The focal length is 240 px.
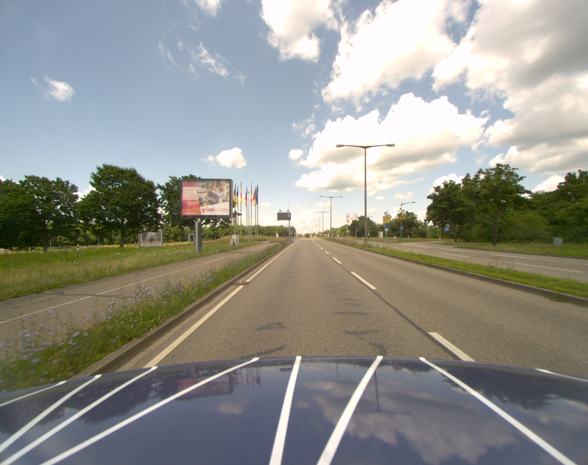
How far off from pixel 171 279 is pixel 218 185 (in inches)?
407

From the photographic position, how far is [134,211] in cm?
3805

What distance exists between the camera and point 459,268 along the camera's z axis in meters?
8.71

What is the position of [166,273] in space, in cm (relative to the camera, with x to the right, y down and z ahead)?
(-510, 167, 969)

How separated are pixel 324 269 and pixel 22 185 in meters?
58.1

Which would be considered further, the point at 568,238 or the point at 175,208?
the point at 175,208

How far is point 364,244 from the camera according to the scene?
24.1 meters

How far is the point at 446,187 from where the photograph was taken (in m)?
45.5

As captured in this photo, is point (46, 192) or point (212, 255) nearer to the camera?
point (212, 255)

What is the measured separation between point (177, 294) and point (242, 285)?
324 cm

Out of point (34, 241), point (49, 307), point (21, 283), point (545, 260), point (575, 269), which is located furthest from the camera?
point (34, 241)

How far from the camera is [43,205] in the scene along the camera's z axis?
34.3m

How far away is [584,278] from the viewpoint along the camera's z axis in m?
7.93

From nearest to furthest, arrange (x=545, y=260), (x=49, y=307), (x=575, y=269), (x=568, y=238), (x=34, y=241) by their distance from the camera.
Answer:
(x=49, y=307), (x=575, y=269), (x=545, y=260), (x=568, y=238), (x=34, y=241)

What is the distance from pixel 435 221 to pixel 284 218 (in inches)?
1818

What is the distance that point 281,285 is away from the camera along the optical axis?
7901 millimetres

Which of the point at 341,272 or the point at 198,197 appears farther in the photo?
the point at 198,197

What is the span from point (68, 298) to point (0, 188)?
54374mm

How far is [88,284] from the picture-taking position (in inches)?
294

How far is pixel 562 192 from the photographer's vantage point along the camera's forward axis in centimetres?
4148

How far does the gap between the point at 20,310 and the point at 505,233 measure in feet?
138

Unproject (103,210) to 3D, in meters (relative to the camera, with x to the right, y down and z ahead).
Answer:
(-27.41, -3.16, 35.31)

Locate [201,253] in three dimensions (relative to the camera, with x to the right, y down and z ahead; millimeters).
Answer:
(-6216, 1428, 16232)
